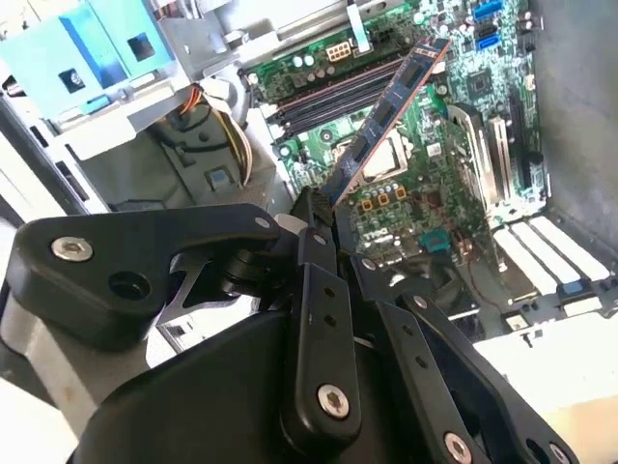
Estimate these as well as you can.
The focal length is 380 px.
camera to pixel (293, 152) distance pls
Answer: Pixel (293, 152) sits about 37.8 cm away.
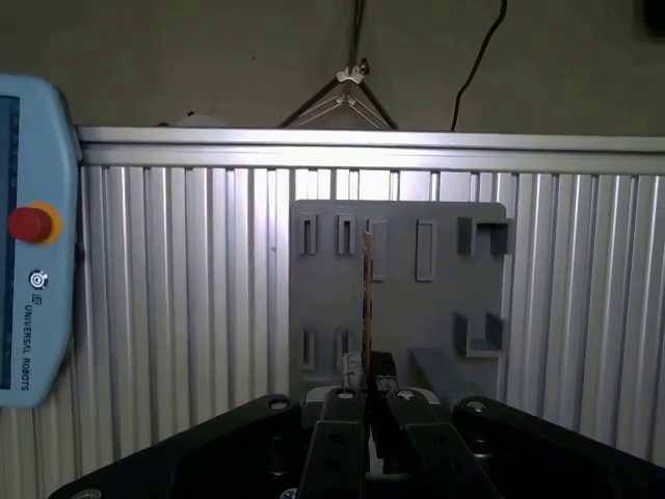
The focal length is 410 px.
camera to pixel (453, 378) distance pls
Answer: Pixel (453, 378) sits about 32.2 cm away.
